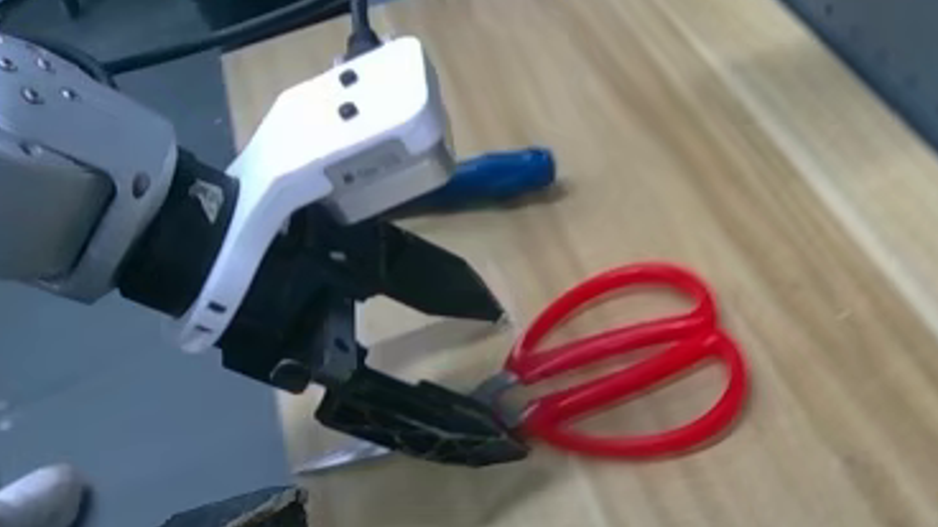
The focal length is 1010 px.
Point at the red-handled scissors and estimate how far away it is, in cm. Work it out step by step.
Pixel: (689, 339)
Edge pixels: (514, 428), (719, 325)
Apparent size = sqrt((719 - 514)^2 + (428 - 325)^2) = 229 px
Physical size ≈ 8.1 cm
Depth = focal length * physical size / apparent size = 1010 * 8.1 / 229 = 35.7 cm
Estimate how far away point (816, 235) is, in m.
0.387
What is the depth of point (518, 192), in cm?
42.2
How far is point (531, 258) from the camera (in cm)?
40.0
